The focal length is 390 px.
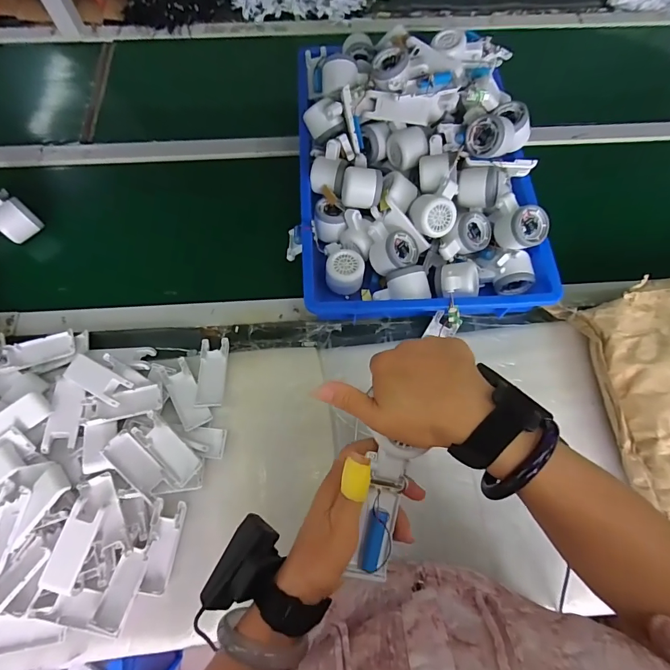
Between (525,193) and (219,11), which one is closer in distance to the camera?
(525,193)

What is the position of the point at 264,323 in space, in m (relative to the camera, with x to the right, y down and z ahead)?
(-0.110, -0.018, 0.614)

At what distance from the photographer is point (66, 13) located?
82.1 centimetres

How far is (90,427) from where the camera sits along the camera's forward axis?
0.51m

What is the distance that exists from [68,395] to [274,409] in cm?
27.9

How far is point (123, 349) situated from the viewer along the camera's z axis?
1.877ft

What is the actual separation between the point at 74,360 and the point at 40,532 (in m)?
0.21

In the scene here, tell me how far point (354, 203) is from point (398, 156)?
0.384ft

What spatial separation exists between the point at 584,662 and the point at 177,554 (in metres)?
0.44

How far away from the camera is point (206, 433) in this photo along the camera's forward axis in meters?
0.53

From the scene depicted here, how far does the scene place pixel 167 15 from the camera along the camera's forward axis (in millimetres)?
873

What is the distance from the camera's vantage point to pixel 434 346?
306 millimetres

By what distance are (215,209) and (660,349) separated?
2.512ft

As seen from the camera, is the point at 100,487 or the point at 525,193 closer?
the point at 100,487

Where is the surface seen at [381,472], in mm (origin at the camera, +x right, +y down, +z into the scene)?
(40, 118, 339)

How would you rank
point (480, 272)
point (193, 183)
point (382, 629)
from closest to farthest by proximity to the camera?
point (382, 629)
point (480, 272)
point (193, 183)

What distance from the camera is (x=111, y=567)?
0.47 meters

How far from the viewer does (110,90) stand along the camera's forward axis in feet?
2.60

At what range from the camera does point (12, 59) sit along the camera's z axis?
38.56 inches

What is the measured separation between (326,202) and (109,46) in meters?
0.66

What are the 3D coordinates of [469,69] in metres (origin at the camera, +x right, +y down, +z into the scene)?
(0.224, -0.444, 0.658)

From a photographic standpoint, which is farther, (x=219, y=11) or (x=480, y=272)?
(x=219, y=11)

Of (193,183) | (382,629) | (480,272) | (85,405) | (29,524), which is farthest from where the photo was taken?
(193,183)
